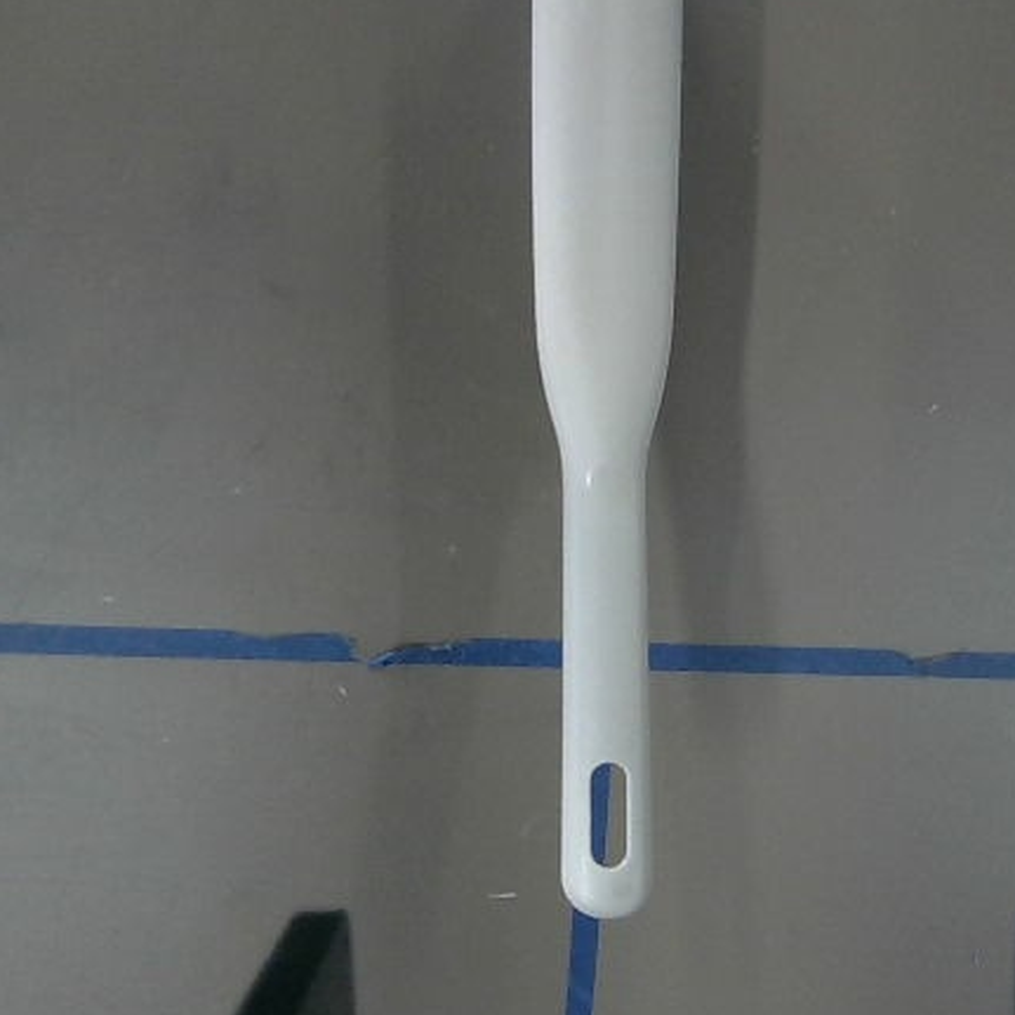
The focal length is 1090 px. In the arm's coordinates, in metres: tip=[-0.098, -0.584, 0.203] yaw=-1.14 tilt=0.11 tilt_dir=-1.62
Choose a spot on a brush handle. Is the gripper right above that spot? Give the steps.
Brush handle: pixel (606, 27)
Where the gripper would land: (590, 672)
Offset right in the picture ~ 0.007 m
Offset up in the picture ~ 0.170 m
Picture right, in the arm's axes = (cos(yaw), sin(yaw)) = (cos(-1.14), sin(-1.14)) = (0.418, -0.909)
Picture up, in the arm's axes = (-sin(yaw), cos(yaw)) = (0.909, 0.418)
Move = offset right * picture right + offset up * picture up = 0.007 * (0.418, -0.909) + 0.170 * (0.909, 0.418) = (0.157, 0.065) m
Goal = tip + move = (-0.098, -0.584) + (0.157, 0.065) = (0.059, -0.519) m
Length of the move = sqrt(0.157**2 + 0.065**2) = 0.170 m
Lined up (within 0.02 m)? 0.170 >= 0.02, so no
